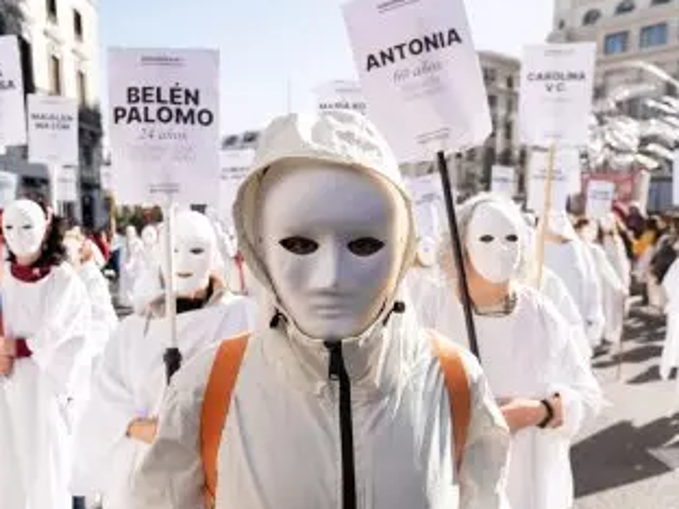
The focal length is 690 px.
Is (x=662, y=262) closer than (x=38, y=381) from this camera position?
No

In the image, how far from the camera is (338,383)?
4.01 ft

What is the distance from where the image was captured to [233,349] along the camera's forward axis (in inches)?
52.5

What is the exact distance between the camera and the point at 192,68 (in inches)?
117

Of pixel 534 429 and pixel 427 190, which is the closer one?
pixel 534 429

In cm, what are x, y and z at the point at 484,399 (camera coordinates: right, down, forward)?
(29, 29, 137)

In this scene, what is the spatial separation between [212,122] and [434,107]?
974 millimetres

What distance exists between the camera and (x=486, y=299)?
2.79 m

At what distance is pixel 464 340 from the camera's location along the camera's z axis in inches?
111

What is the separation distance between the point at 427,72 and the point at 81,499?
128 inches

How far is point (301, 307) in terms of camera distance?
46.2 inches

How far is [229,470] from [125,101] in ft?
6.95

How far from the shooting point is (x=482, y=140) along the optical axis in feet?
8.39

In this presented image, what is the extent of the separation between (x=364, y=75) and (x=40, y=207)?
94.3 inches

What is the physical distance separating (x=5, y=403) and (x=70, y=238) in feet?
16.2

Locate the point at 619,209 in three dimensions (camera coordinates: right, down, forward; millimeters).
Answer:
(7215, -1126, 18037)

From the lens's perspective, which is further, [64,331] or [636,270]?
[636,270]

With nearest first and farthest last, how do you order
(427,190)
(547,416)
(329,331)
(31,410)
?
1. (329,331)
2. (547,416)
3. (31,410)
4. (427,190)

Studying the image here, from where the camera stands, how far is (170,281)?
259 cm

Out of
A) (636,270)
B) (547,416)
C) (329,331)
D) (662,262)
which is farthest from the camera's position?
(636,270)

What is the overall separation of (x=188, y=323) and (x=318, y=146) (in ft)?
6.50

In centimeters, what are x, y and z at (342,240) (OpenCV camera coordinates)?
(0, -2, 116)

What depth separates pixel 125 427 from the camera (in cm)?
289
